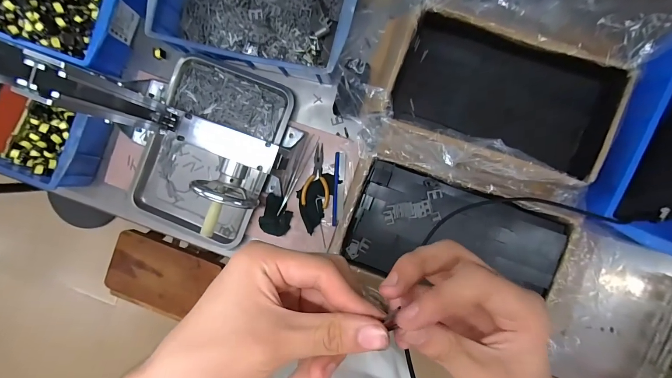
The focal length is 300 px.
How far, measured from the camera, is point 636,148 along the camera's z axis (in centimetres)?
48.9

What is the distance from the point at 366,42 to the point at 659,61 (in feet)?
1.60

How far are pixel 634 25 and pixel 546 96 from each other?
0.468 ft

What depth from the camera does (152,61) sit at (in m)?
0.65

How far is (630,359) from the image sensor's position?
0.57 meters

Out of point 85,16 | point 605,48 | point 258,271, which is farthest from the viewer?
point 85,16

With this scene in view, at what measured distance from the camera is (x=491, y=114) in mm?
575

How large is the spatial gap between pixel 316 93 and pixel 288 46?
0.329 ft

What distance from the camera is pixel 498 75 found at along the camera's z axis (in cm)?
56.9

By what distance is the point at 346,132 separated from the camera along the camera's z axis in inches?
24.08

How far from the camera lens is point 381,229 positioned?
0.55m

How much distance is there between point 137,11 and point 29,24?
17.5 cm

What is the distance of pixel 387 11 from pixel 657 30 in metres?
0.42

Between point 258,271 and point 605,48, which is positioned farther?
point 605,48

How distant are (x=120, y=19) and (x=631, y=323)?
3.826ft

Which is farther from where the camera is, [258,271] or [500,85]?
[500,85]

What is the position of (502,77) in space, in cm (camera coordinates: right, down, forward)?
(31.0, -20.7, 56.6)

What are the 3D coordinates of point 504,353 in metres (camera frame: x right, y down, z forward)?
(0.097, 0.094, 0.174)

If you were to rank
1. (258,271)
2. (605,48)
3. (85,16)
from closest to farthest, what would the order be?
(258,271) < (605,48) < (85,16)

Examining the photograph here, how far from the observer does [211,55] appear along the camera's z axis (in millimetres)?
588

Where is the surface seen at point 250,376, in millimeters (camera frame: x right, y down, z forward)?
(-43, 94, 153)

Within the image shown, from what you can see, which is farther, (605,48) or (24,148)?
(24,148)

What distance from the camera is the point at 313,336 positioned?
162 mm
